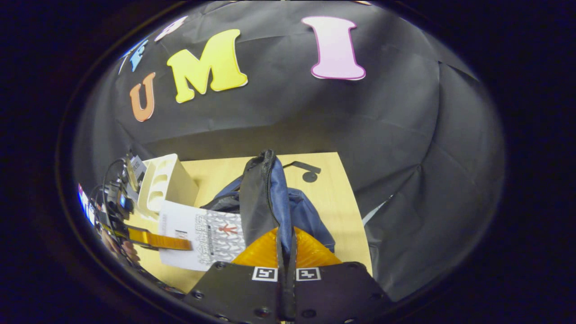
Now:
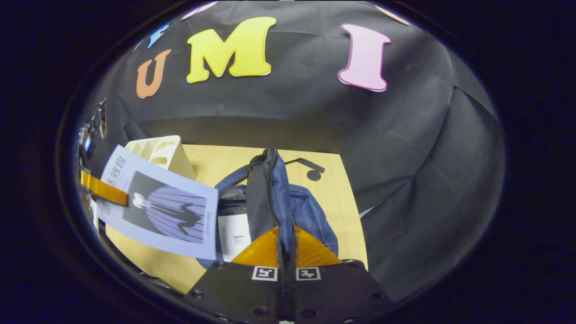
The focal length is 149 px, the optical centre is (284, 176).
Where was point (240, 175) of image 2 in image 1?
[238, 184]
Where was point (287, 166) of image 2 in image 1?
[284, 169]
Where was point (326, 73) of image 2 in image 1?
[300, 71]
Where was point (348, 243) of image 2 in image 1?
[347, 244]
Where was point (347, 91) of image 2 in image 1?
[326, 85]
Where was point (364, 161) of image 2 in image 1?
[364, 156]
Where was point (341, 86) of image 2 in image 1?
[318, 81]
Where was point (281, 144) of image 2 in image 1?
[275, 149]
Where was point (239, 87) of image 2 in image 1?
[223, 100]
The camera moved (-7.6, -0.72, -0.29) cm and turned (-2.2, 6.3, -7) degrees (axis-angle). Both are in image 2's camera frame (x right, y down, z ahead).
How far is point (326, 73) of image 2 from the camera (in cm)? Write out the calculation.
In image 1: (300, 71)
Lens distortion: too large to triangulate
Estimated depth ≈ 34.4 cm
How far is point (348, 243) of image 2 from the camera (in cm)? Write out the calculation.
In image 1: (347, 244)
Lens distortion: too large to triangulate
Estimated depth ≈ 37.1 cm
